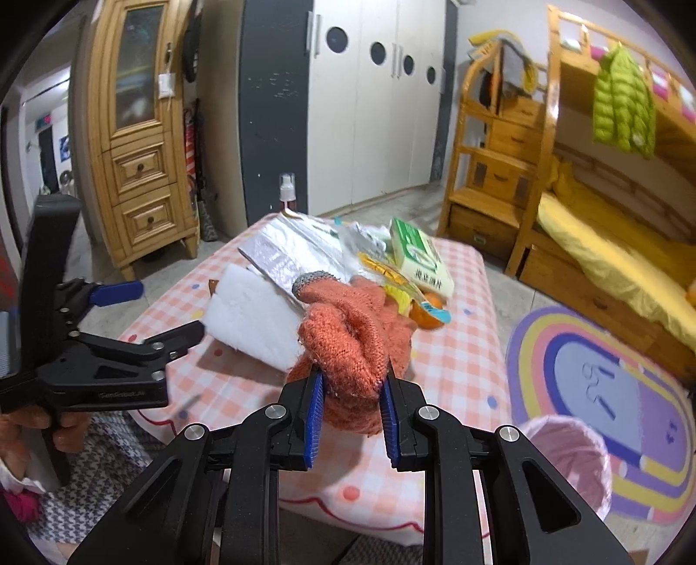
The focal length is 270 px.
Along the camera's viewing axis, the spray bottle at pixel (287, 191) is 0.505 m out.
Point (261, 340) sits 0.217 m from the camera.
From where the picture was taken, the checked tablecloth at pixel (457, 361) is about 0.260 m away.
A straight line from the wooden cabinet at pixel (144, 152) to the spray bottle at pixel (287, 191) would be 0.858 m long.
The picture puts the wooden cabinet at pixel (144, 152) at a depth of 0.741 m.
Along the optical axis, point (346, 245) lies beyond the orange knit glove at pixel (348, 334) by 0.156 m.
